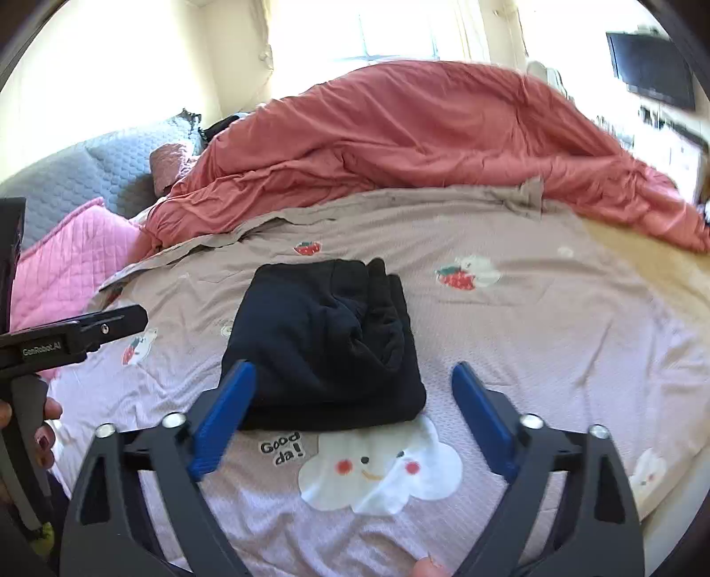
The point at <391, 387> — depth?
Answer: 22.4 centimetres
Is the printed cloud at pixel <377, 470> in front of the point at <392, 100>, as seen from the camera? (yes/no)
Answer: yes
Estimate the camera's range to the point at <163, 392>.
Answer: 29.2 centimetres
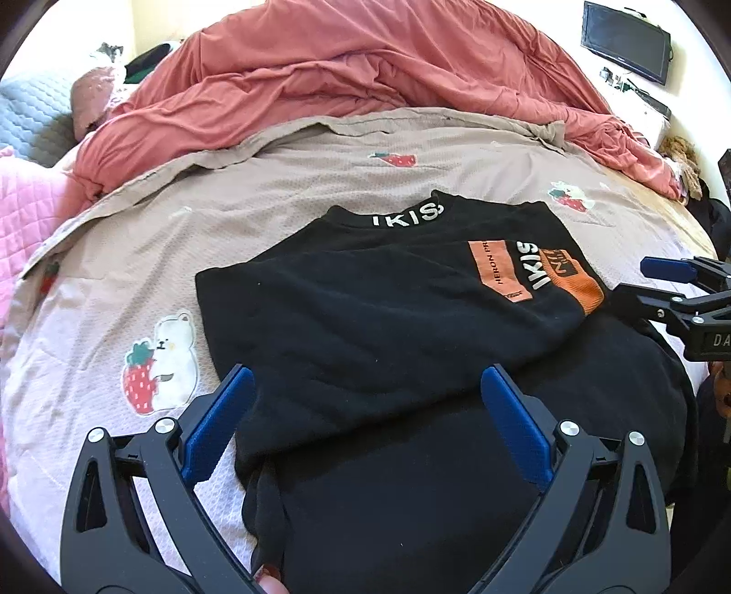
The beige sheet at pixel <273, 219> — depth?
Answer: 28.5 centimetres
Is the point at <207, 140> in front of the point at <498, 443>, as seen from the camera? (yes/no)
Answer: no
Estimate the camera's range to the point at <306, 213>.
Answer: 29.0 centimetres
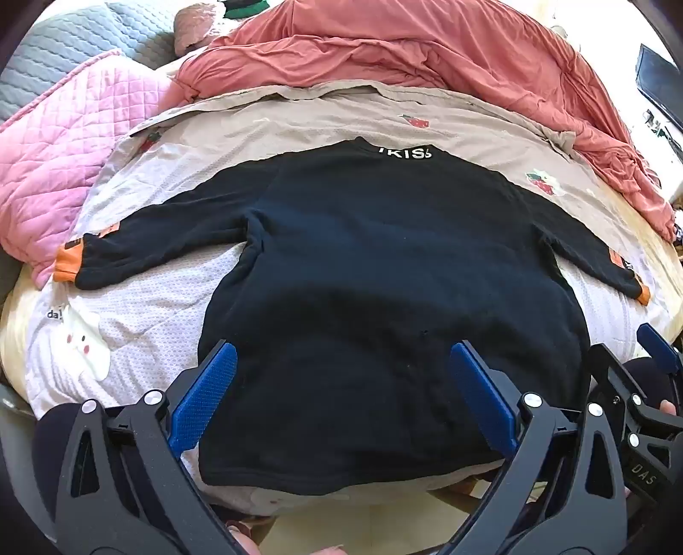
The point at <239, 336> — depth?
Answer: 19.7 centimetres
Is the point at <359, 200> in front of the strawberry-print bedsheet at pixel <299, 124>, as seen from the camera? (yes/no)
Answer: yes
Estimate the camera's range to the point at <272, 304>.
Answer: 21.3 centimetres
